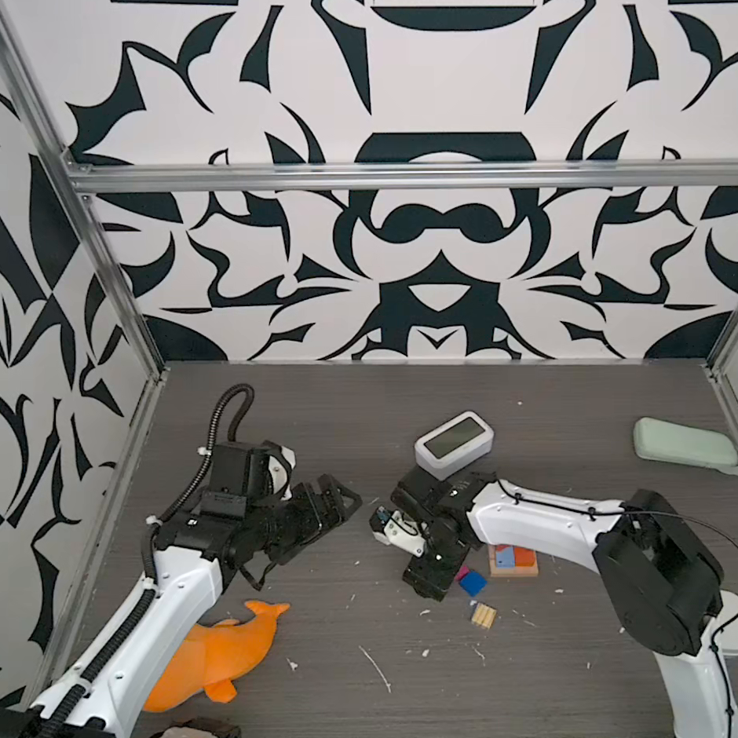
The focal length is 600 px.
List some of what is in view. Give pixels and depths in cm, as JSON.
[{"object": "small natural wood cube", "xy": [483, 615], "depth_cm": 88.3}, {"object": "pale green case", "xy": [655, 440], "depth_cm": 108.3}]
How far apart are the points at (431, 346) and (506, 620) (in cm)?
59.5
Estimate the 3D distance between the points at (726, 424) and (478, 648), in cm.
67.9
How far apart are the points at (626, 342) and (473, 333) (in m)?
0.33
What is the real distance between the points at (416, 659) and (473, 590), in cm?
13.7
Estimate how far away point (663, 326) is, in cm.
121.5
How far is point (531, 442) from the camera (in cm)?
108.7
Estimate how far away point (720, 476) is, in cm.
105.5
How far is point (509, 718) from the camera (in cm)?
80.8
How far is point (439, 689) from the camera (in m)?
0.83
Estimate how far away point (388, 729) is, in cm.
80.2
